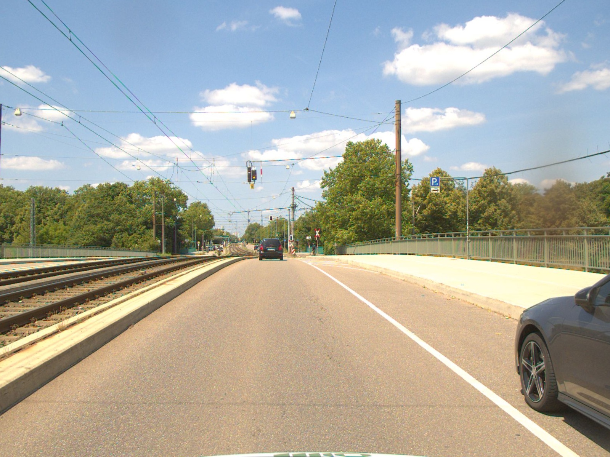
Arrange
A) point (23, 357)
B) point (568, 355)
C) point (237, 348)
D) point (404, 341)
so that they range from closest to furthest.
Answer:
point (568, 355) < point (23, 357) < point (237, 348) < point (404, 341)

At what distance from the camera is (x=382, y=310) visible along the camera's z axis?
38.7ft

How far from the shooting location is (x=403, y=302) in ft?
43.5

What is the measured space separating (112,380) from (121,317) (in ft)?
9.82

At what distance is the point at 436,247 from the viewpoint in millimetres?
33790

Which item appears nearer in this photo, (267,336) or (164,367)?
(164,367)

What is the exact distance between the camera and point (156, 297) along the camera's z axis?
39.3ft

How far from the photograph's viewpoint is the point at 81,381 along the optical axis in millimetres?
6142

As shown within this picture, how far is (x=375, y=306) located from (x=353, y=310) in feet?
2.71

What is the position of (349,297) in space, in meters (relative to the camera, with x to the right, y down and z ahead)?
(1.03, 1.54, 14.37)

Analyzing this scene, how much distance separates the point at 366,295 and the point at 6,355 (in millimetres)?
9715

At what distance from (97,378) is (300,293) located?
924 cm

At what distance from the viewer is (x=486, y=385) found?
616 cm

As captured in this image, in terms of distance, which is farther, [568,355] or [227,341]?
[227,341]

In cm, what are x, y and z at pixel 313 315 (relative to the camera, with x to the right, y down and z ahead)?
(16, 151, 1121)

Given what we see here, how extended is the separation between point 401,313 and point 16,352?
22.8 feet

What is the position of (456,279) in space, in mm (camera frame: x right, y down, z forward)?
(4007, 1294, 16437)

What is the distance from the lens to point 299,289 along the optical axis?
646 inches

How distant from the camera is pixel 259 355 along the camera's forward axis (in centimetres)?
748

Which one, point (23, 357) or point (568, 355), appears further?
point (23, 357)

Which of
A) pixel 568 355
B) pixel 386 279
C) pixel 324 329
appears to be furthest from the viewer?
pixel 386 279

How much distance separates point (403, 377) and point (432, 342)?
2.34 m

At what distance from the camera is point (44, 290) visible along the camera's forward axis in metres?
13.6
